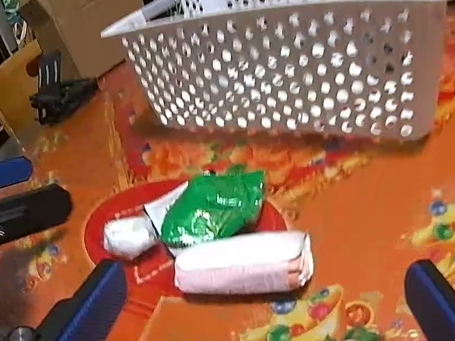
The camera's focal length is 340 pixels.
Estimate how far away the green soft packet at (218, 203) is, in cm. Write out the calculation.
Real size ≈ 7.4 cm
Opposite edges: (163, 218), (265, 192)
Size in the image = sqrt((265 - 163)^2 + (218 - 192)^2) = 105 px
Distance from the camera = focal length * real size / size in the image = 340 * 7.4 / 105 = 24.0 cm
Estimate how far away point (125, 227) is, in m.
0.223
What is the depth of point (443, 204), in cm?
21.1
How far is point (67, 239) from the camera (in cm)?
26.5
